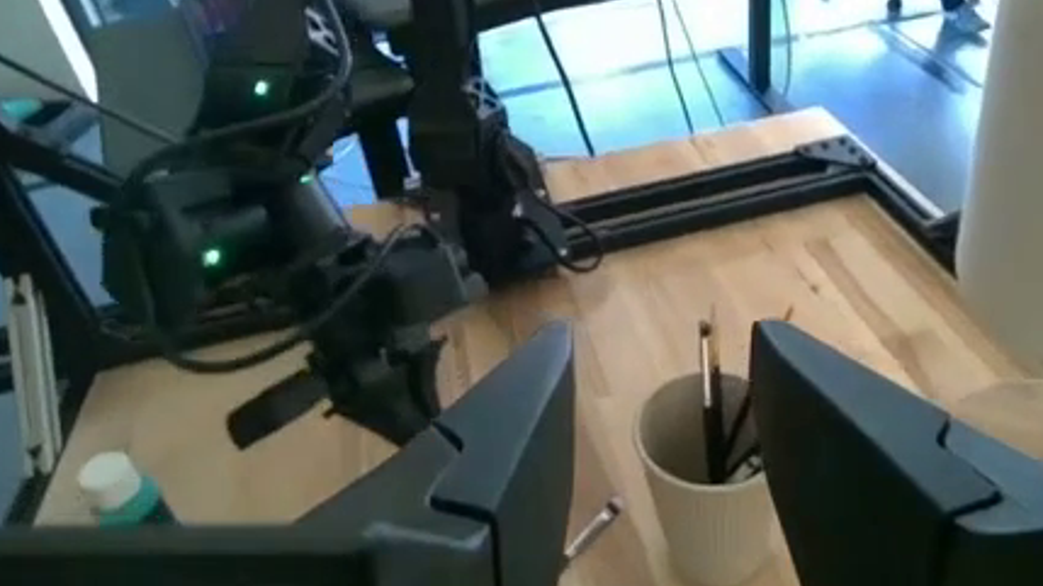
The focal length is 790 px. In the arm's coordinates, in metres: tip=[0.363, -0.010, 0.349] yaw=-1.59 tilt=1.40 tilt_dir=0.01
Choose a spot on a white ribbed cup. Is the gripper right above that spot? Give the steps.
White ribbed cup: pixel (718, 516)
Where the gripper would land: below the picture
Error right in the picture ~ 0.011 m
Error up in the picture ~ 0.181 m
Picture right, in the arm's axes = (cos(yaw), sin(yaw)) = (cos(-1.59), sin(-1.59)) = (-0.019, -1.000)
Picture up, in the arm's axes = (-sin(yaw), cos(yaw)) = (1.000, -0.019)
Move = error right * picture right + error up * picture up = 0.011 * (-0.019, -1.000) + 0.181 * (1.000, -0.019) = (0.181, -0.014) m
New position = tip + move = (0.363, -0.010) + (0.181, -0.014) = (0.544, -0.024) m
Length of the move = sqrt(0.181**2 + (-0.014)**2) = 0.182 m
Lined up (within 0.02 m)? 0.182 >= 0.02, so no
